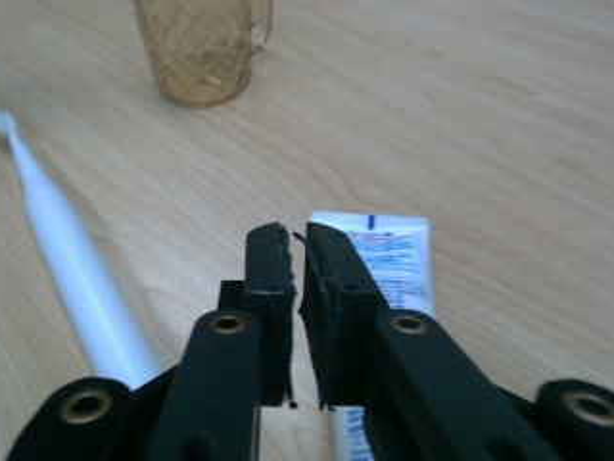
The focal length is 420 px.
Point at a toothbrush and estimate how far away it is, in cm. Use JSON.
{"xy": [62, 250], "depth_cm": 20.4}
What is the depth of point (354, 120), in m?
0.280
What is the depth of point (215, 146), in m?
0.271
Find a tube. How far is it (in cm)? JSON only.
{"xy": [388, 260], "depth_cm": 19.3}
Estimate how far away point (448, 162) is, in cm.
25.3
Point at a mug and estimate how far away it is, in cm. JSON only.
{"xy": [198, 48], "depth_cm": 25.8}
